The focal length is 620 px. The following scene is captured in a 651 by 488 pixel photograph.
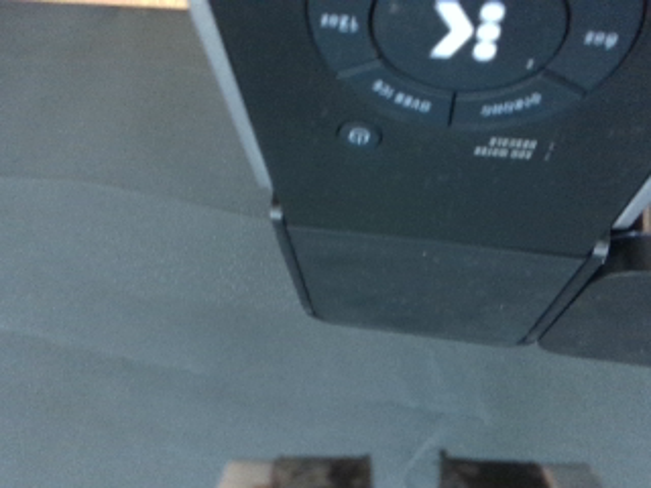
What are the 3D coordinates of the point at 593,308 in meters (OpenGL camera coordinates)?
(0.108, -0.027, -0.263)

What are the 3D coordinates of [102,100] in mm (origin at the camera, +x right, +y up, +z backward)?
(-203, 124, -544)

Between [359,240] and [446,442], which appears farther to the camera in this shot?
[446,442]

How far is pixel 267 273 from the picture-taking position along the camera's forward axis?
47.4 centimetres

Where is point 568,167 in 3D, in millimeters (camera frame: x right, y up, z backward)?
(63, 20, -170)

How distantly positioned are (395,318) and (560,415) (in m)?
0.169

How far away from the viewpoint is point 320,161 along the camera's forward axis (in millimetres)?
187

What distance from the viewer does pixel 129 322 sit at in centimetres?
45.2

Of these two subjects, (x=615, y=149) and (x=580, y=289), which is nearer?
(x=615, y=149)

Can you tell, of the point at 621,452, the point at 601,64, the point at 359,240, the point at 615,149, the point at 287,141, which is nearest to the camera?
the point at 601,64

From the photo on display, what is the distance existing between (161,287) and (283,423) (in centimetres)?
13.7

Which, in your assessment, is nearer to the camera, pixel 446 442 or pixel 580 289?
pixel 580 289

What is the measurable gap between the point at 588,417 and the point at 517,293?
0.200 metres

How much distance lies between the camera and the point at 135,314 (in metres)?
0.455

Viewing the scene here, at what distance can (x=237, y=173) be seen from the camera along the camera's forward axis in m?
0.507

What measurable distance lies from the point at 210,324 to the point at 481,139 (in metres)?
0.331

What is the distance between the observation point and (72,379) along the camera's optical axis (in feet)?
1.423

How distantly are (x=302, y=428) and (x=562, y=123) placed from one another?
31.6 centimetres

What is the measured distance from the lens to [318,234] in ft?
0.780

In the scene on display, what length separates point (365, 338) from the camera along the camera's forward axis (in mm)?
439

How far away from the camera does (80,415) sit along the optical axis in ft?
1.390

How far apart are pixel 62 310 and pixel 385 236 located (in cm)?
31.8

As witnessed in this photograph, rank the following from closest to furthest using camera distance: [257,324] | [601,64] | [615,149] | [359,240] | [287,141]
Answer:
[601,64] → [615,149] → [287,141] → [359,240] → [257,324]
